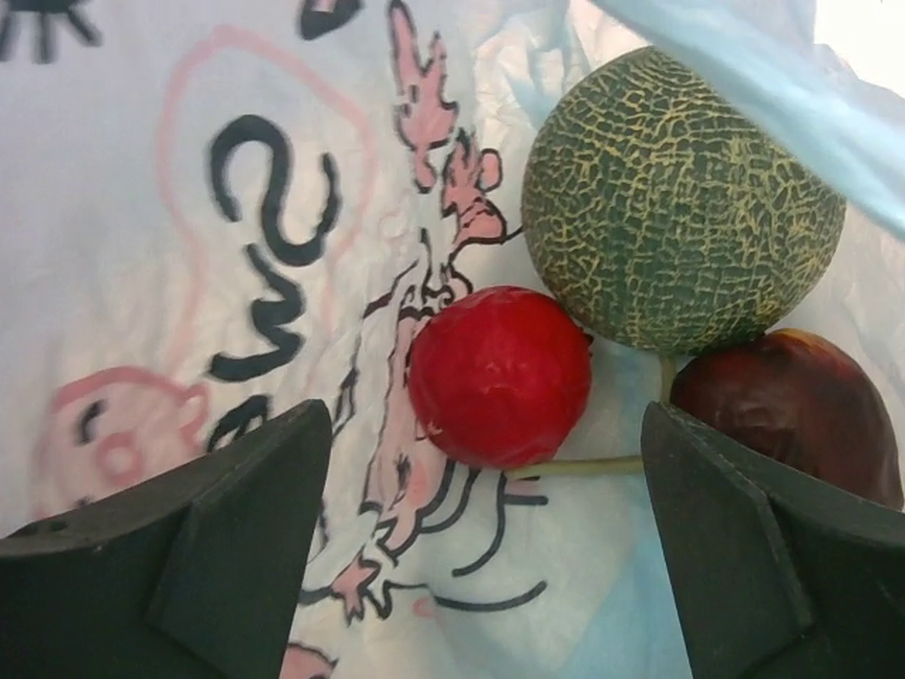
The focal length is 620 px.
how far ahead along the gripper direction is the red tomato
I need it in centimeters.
5.8

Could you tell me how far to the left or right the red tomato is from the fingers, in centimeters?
right: 0.4

